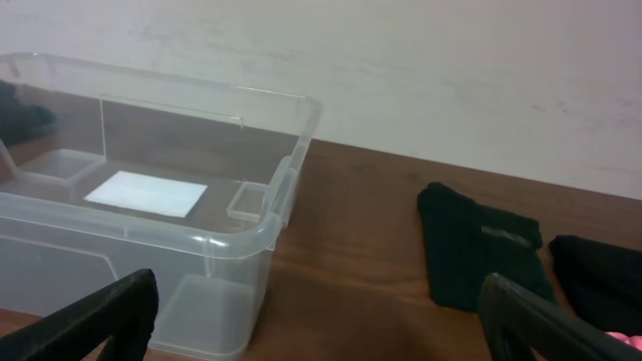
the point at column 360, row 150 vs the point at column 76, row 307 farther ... the point at column 360, row 150
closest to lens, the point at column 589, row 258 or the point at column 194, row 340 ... the point at column 194, row 340
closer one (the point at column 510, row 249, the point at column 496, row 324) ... the point at column 496, row 324
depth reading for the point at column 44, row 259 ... 20.1 cm
